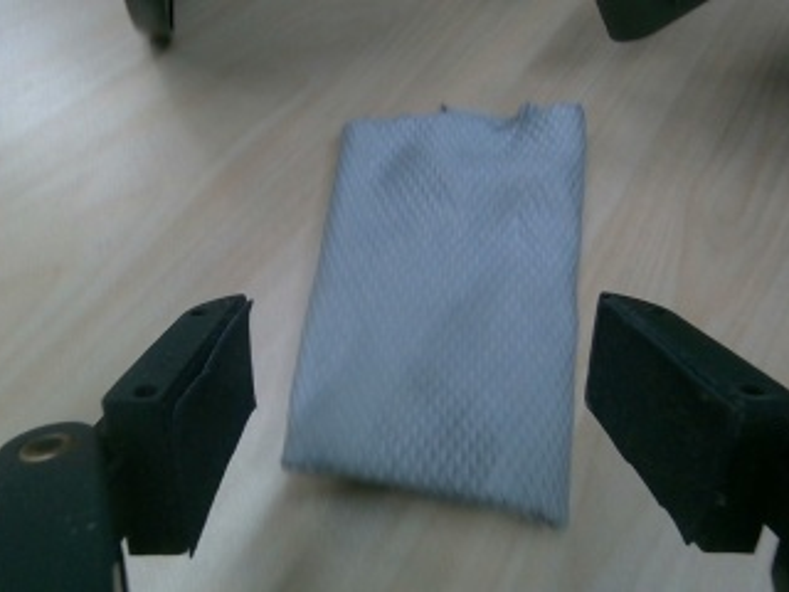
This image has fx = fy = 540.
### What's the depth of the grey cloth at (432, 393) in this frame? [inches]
5.9 inches

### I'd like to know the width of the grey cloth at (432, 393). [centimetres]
8.2 centimetres

